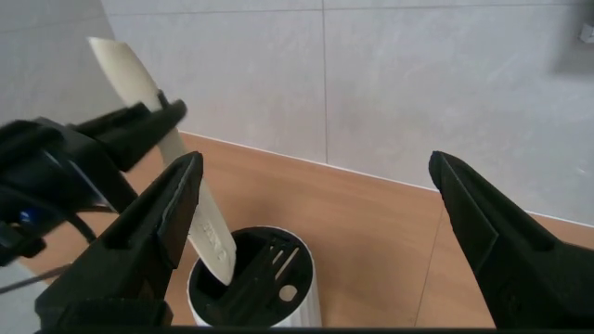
distance from camera to point x=289, y=59?
(A) 0.76 m
(B) 0.27 m
(C) 0.54 m
(D) 0.38 m
-> (A)
what is distance of point x=395, y=91 to the camera
(A) 0.67 m
(B) 1.30 m
(C) 2.50 m
-> (A)
Find the distance between point x=363, y=56 and the camera.
(A) 0.67 m
(B) 0.47 m
(C) 1.35 m
(D) 0.95 m
-> (A)
How far off is point x=137, y=19 from point x=363, y=56?
(A) 0.41 m
(B) 0.23 m
(C) 0.72 m
-> (C)
Let me know whether point x=551, y=155 is farther from the camera than 0.41 m.
(A) No
(B) Yes
-> (B)
What's the length of the vector from point x=31, y=32 to point x=519, y=169?
(A) 1.28 m
(B) 0.56 m
(C) 1.92 m
(D) 0.85 m
-> (A)
does point x=519, y=169 sit further than 0.32 m away from the lens
(A) Yes
(B) No
-> (A)
